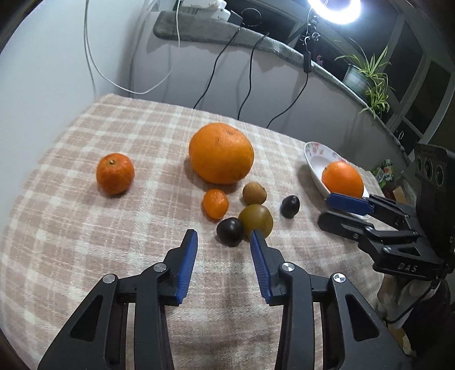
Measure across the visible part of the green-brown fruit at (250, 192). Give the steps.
Actual size ≈ 2.6 cm
Edges: (242, 193), (266, 192)
Size in the image = √((266 - 242)² + (193 - 192)²) = 24 px
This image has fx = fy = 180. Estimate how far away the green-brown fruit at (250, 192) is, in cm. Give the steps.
Depth = focal length × actual size / size in the image = 180 × 2.6 / 24 = 19.5 cm
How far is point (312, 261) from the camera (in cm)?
16.6
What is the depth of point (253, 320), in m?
0.111
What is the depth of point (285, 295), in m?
0.062
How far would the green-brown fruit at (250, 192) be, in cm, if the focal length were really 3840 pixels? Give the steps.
Depth = focal length × actual size / size in the image = 3840 × 2.6 / 24 = 416.0 cm
